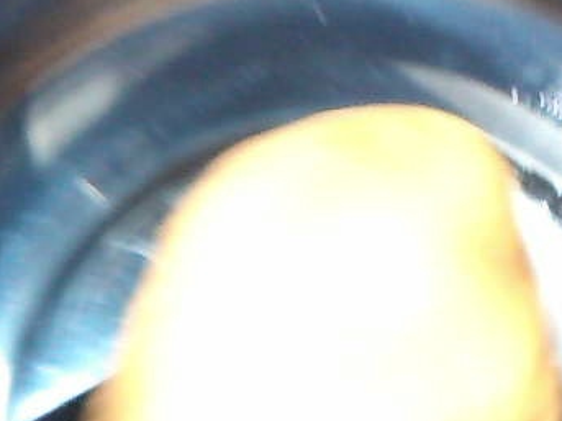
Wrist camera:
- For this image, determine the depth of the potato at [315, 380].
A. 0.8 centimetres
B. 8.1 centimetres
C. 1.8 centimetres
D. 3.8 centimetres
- B.
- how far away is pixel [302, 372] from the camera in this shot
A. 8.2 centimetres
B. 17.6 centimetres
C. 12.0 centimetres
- A.
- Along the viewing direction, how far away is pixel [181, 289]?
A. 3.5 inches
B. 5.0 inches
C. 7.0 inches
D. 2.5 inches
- A.
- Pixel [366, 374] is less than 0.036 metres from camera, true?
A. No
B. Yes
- A.
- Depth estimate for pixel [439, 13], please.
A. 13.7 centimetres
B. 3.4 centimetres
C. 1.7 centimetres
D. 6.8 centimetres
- A.
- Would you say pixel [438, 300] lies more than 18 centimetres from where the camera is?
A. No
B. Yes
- A.
